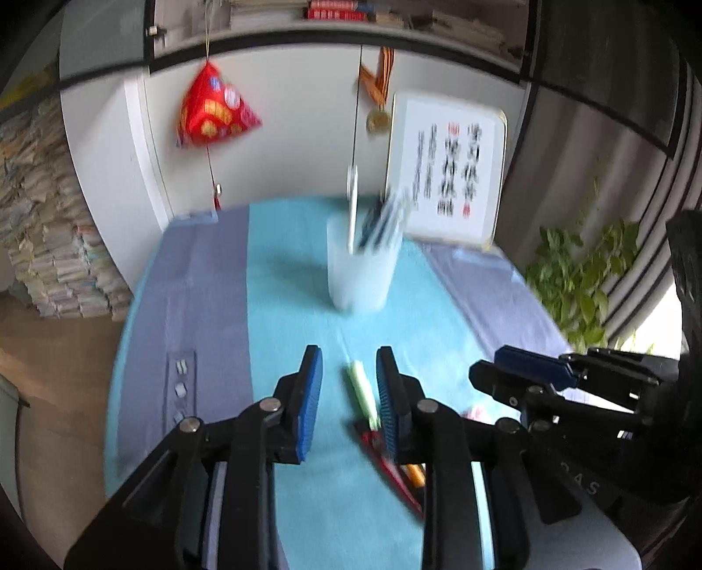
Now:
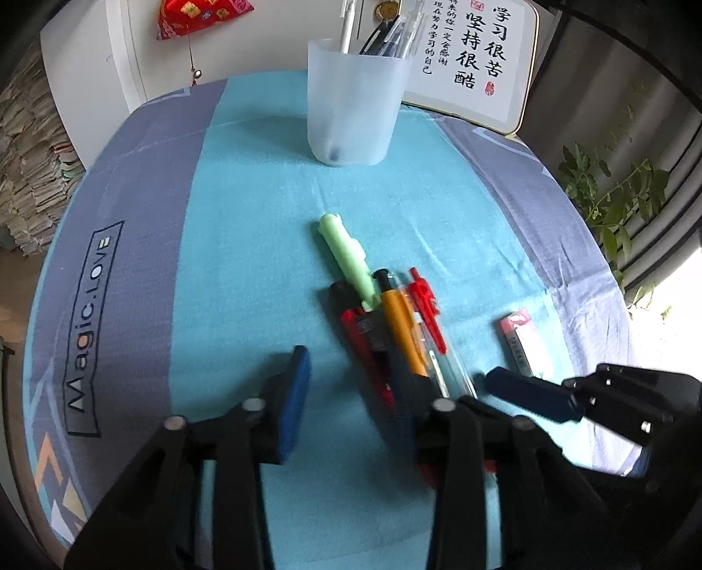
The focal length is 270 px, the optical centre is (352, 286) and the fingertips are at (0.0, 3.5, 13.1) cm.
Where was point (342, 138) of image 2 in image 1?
[354, 296]
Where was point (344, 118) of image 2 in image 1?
[356, 287]
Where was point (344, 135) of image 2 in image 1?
[356, 295]
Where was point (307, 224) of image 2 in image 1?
[338, 368]
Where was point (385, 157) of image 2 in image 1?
[385, 304]
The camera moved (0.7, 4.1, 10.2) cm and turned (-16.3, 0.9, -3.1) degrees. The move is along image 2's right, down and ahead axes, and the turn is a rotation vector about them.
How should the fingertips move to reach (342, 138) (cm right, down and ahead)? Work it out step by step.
Match in image 1: (354, 296)
Lens distortion: too large to triangulate
Depth by eye ~ 17.5 cm
Right of the camera ~ -0.8 cm
Down from the camera ~ -10.8 cm
Offset = (right, down, depth) - fingertips = (-0.8, -10.8, 17.5) - (0.0, 3.5, 13.1) = (-0.8, -14.3, 4.4) cm
Between the fingers? no
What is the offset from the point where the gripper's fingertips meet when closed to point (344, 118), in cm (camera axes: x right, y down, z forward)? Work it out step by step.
Match in image 1: (356, 287)
Lens distortion: too large to triangulate
Depth by eye ~ 15.9 cm
Right of the camera ~ -0.6 cm
Down from the camera ~ -11.5 cm
Offset = (right, down, depth) - fingertips = (-0.6, -11.5, 15.9) - (0.0, 3.5, 13.1) = (-0.6, -15.0, 2.8) cm
Between the fingers? no
